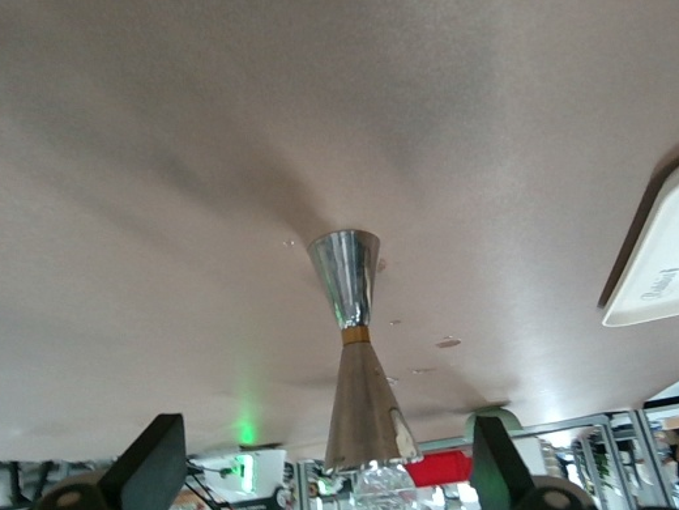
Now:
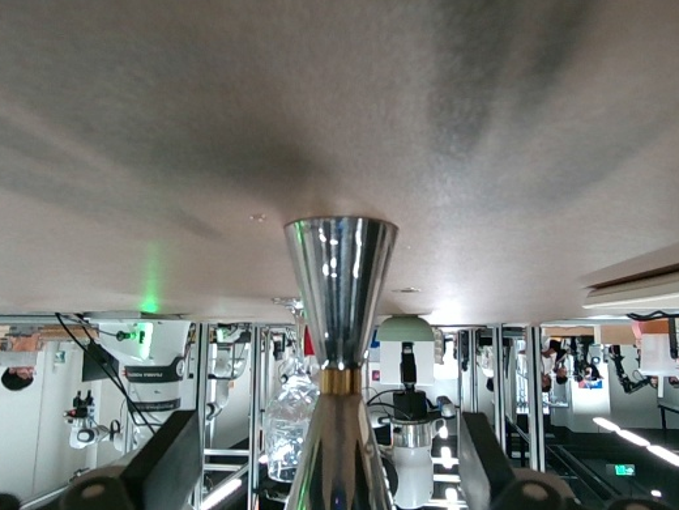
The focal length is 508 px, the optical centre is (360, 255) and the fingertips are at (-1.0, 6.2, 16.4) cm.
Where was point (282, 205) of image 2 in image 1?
[299, 228]
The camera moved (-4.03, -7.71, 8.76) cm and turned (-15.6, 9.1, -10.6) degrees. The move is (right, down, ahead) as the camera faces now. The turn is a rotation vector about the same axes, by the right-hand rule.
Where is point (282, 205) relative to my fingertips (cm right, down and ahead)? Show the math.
Match in image 1: (299, 228)
Lens distortion: small
Without the rotation = (299, 228) rotated by (15.6, -9.1, 10.6) degrees = (229, 61)
Shift in y = 61 - 205 = -144 px
Pixels from centre = 61 - 255 = -194 px
Depth = (focal length · move down - pixels from centre · move ahead) / shift = (508 · (-7.71) - (-194) · 8.76) / (-144) = (-3916.68 - (-1699.44)) / (-144) = -2217.24 / (-144) = 15.4 cm
Right of the camera = (x - centre x) · depth / focal length = (282 - 360) · 15.4 / 508 = -2.4 cm
Down from the camera = (y - centre y) · depth / focal length = (205 - 255) · 15.4 / 508 = -1.5 cm
From the fingertips = (right, down, depth) - fingertips = (-2.4, -1.5, 15.4) - (-1.0, 6.2, 16.4) = (-1.4, -7.7, -1.0) cm
Between the fingers? no
